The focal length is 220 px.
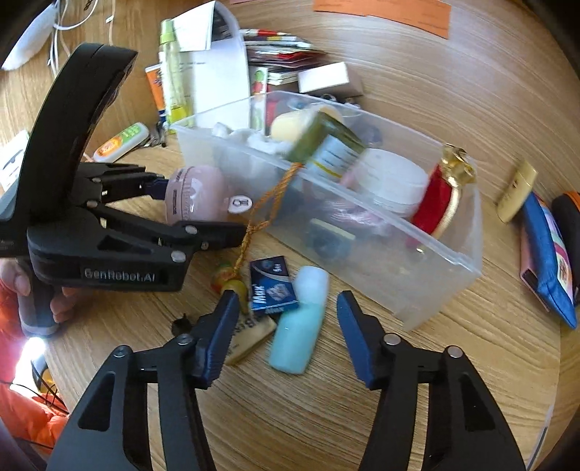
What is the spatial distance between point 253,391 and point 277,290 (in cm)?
6.5

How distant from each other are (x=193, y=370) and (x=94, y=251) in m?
0.062

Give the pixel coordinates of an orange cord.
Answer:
[268,206]

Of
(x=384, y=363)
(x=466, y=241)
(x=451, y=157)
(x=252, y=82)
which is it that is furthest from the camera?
(x=252, y=82)

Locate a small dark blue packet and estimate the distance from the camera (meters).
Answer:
[272, 286], 0.136 meters

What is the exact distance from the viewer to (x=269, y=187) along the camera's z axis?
0.142 meters

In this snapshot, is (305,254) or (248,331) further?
(305,254)

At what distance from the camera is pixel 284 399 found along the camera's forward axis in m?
0.105

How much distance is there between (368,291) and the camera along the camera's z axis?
0.144 m

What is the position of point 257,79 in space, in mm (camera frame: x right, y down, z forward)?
(-41, -222, 248)

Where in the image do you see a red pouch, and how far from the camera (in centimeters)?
[435,202], 14.3 centimeters

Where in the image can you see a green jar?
(326, 144)

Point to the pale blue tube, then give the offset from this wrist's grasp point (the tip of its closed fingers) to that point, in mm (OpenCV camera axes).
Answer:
(300, 319), offset (7, 10, -2)

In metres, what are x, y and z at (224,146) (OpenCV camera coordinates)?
(-0.043, -0.065, 0.140)

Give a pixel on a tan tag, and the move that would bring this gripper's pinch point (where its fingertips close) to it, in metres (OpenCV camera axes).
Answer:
(250, 337), offset (-0.022, 0.021, -0.006)

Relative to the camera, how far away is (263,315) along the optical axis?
5.14 inches

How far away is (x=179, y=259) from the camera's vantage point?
9.2cm

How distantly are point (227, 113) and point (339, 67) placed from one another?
6.14 inches

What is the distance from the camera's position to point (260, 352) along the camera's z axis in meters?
0.124

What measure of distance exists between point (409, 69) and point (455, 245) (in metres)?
0.275

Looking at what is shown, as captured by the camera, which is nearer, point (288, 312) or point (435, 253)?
point (435, 253)

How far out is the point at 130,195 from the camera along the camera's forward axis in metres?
0.143

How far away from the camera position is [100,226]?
3.08 inches
